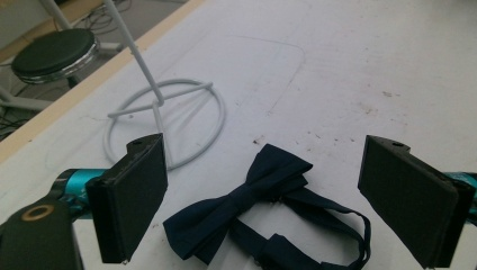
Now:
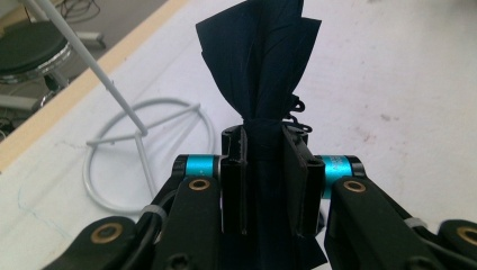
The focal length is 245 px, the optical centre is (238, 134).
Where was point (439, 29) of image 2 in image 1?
[441, 20]
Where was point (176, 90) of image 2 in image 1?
[190, 73]
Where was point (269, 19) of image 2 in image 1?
moved
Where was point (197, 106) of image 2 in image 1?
[209, 84]
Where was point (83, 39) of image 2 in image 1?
[105, 49]
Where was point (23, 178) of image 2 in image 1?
[50, 144]
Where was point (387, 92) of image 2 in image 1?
[389, 73]
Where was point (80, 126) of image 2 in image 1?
[102, 103]
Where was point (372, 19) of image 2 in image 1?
[377, 13]
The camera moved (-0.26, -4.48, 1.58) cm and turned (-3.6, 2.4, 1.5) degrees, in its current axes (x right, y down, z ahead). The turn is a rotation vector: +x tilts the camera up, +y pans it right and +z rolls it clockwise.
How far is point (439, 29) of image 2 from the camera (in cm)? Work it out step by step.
Match in image 1: (441, 20)
Lens distortion: small
With the camera's turn undone = (441, 20) rotated by (3.6, -2.4, -1.5) degrees = (427, 0)
Shift in y = 0 − 29 = -29 px
Pixels from centre = 0 − 134 = -134 px
Depth = (focal length × move down − pixels from centre × move ahead) / shift = (245 × (-4.48) − (-134) × 1.58) / (-29) = (-1097.6 − (-211.72)) / (-29) = -885.88 / (-29) = 30.5 cm
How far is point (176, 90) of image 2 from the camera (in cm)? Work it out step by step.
Match in image 1: (190, 73)
Lens distortion: small
With the camera's turn undone = (190, 73) rotated by (3.6, -2.4, -1.5) degrees = (176, 57)
Shift in y = 57 − 90 = -33 px
Pixels from centre = 57 − 134 = -77 px
Depth = (focal length × move down − pixels from centre × move ahead) / shift = (245 × (-4.48) − (-77) × 1.58) / (-33) = (-1097.6 − (-121.66)) / (-33) = -975.94 / (-33) = 29.6 cm
